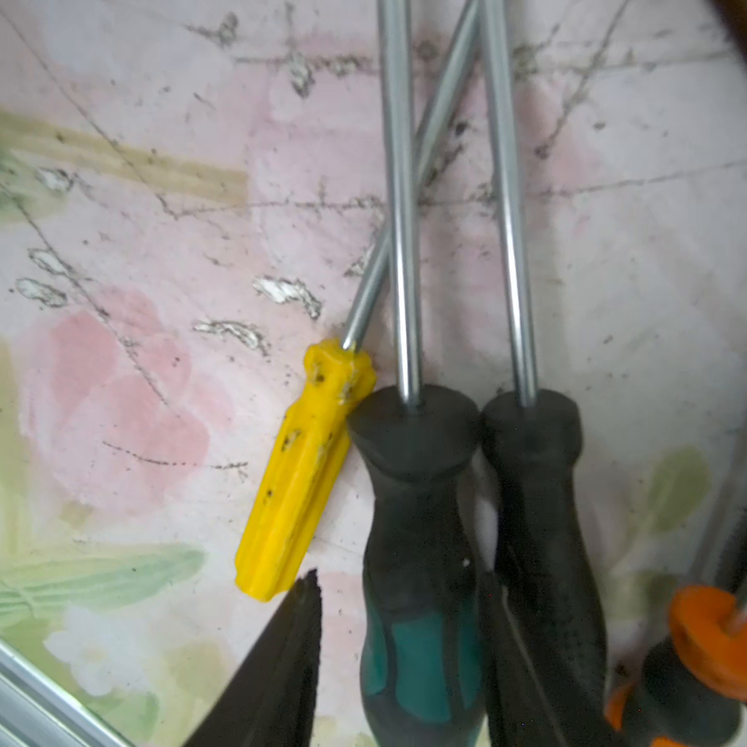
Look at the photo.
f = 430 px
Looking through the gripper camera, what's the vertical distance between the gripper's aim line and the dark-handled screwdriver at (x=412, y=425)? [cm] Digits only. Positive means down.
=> -3.6
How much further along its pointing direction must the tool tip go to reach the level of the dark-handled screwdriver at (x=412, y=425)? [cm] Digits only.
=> 1.2
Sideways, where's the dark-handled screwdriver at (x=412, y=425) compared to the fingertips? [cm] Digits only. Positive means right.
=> +0.3
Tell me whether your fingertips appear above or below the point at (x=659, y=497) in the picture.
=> below
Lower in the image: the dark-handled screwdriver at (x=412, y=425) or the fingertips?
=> the fingertips
